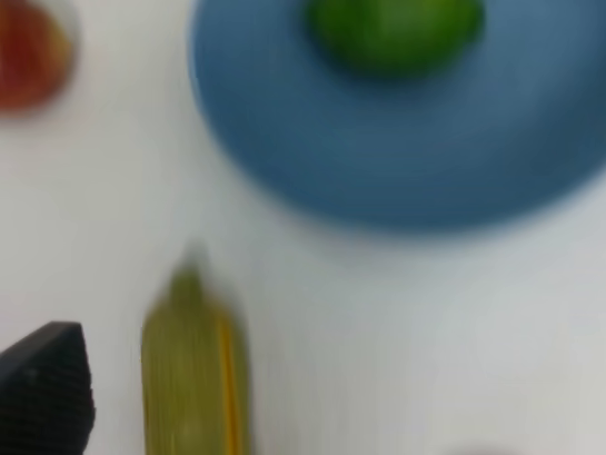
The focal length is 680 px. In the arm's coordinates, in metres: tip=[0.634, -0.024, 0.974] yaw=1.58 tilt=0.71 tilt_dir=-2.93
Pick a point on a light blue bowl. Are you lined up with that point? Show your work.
Light blue bowl: at (470, 146)
Where the gripper would land if it went straight down: (425, 395)
Gap right in the picture ≈ 0.028 m
Gap up in the picture ≈ 0.119 m
Picture right, in the arm's axes = (cos(yaw), sin(yaw)) = (cos(1.58), sin(1.58)) = (-0.009, 1.000)
Picture up, in the arm's axes = (-sin(yaw), cos(yaw)) = (-1.000, -0.009)
Move = gap right · picture right + gap up · picture up = 0.028 · (-0.009, 1.000) + 0.119 · (-1.000, -0.009) = (-0.119, 0.027) m
New position = tip + move = (0.634, -0.024) + (-0.119, 0.027) = (0.515, 0.003) m
Length of the move = √((-0.119)² + 0.027²) = 0.122 m
Lined up (within 0.02 m)? 0.122 ≥ 0.02, so no
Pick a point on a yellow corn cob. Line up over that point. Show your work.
Yellow corn cob: at (194, 352)
Where the gripper would land if it went straight down: (425, 395)
Gap right in the picture ≈ -0.095 m
Gap up in the picture ≈ 0.019 m
Picture right, in the arm's axes = (cos(yaw), sin(yaw)) = (cos(1.58), sin(1.58)) = (-0.009, 1.000)
Picture up, in the arm's axes = (-sin(yaw), cos(yaw)) = (-1.000, -0.009)
Move = gap right · picture right + gap up · picture up = -0.095 · (-0.009, 1.000) + 0.019 · (-1.000, -0.009) = (-0.018, -0.095) m
New position = tip + move = (0.634, -0.024) + (-0.018, -0.095) = (0.616, -0.119) m
Length of the move = √((-0.018)² + (-0.095)²) = 0.097 m
Lined up already (within 0.02 m)? 0.097 ≥ 0.02, so no
